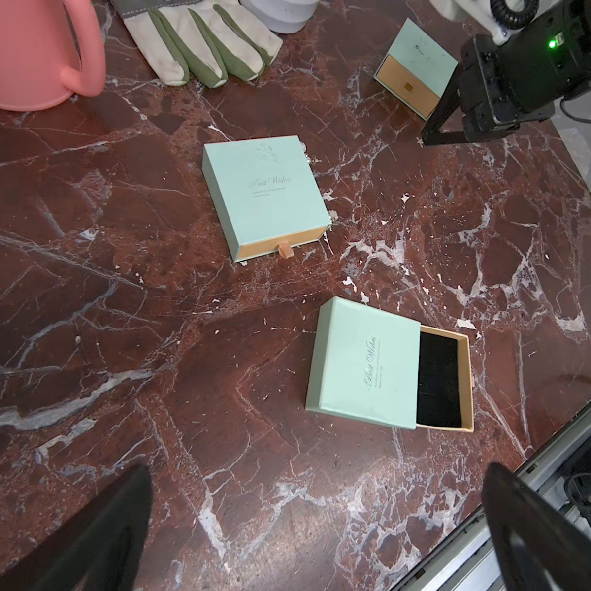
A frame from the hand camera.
| breadth of the box at (389,374) | 92 millimeters |
| the box at (389,374) camera range | 290 millimeters |
